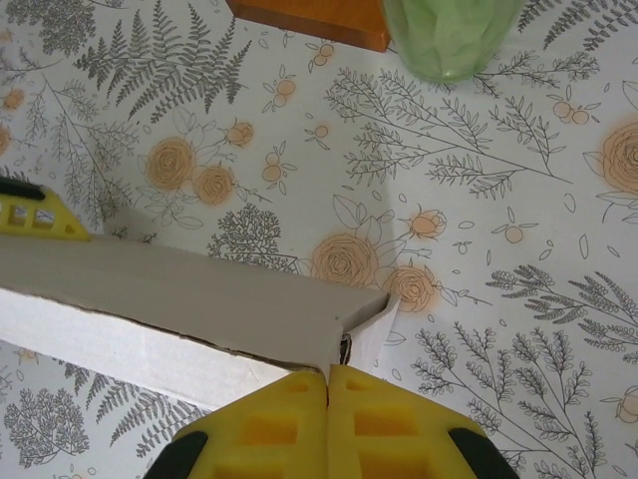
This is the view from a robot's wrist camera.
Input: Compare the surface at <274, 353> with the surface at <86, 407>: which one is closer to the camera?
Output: The surface at <274, 353>.
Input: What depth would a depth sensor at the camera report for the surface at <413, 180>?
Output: Roughly 9.2 in.
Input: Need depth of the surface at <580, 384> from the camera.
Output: Roughly 7.7 in.
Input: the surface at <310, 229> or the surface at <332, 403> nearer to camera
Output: The surface at <332, 403>.
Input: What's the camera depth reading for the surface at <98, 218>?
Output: Roughly 11.3 in.
